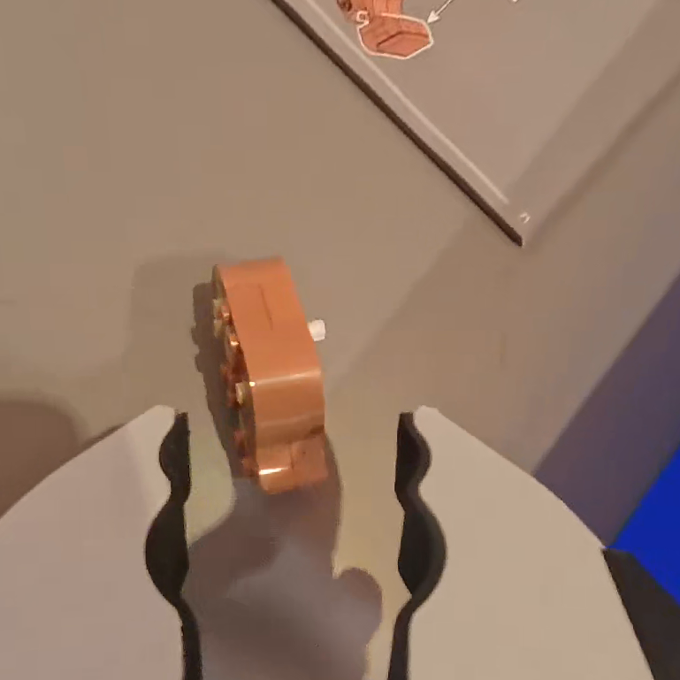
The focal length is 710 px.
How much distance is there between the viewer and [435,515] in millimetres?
96

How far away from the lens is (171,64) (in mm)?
208

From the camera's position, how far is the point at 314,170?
0.21m

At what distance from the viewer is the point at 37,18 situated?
0.662 ft
